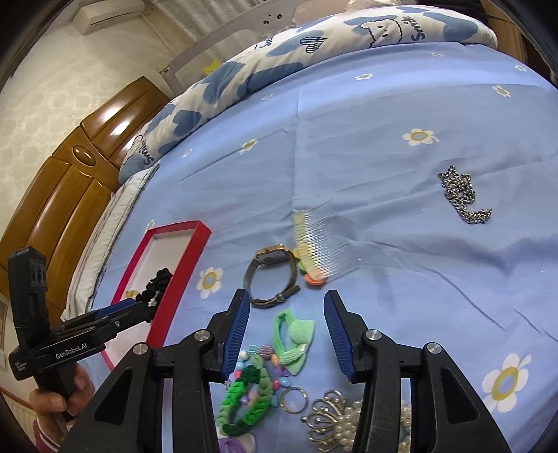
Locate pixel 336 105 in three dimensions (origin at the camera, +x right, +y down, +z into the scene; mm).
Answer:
(104, -265, 356)

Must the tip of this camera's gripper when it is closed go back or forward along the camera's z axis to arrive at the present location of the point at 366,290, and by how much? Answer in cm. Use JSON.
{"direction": "forward", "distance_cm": 3.4}

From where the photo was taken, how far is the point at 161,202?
519 mm

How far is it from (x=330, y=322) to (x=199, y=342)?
6.6 cm

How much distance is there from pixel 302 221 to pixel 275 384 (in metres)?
0.167

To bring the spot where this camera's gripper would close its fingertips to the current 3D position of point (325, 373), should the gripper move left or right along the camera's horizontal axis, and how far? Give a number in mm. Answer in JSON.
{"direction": "right", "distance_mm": 31}

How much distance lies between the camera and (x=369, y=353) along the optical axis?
0.069m

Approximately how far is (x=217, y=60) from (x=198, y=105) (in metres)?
0.886

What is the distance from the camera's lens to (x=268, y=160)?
1.151 feet

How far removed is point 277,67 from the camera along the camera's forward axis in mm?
581

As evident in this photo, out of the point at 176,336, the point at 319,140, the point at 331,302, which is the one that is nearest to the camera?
the point at 331,302

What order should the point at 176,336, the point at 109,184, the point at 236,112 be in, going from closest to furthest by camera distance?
1. the point at 176,336
2. the point at 236,112
3. the point at 109,184

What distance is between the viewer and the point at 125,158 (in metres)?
0.835

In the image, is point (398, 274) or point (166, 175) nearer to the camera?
point (398, 274)

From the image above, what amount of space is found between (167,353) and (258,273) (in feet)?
0.537

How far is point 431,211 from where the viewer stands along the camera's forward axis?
0.561 feet

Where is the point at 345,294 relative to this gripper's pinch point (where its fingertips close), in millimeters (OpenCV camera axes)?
(51, 10, 42)

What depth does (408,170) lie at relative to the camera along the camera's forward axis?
207mm

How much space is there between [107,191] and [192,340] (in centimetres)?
128.3

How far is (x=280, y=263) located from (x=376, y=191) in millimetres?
130

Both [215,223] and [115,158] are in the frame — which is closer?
[215,223]

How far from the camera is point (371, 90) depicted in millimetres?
337

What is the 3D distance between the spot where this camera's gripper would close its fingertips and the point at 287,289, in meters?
0.069

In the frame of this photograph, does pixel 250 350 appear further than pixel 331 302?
Yes

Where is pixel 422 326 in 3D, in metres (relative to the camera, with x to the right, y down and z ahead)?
(0.101, 0.064, 0.124)

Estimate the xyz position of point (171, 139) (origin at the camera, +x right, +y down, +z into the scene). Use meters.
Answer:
(-0.498, -0.442, 0.779)

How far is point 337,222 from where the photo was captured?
0.711ft
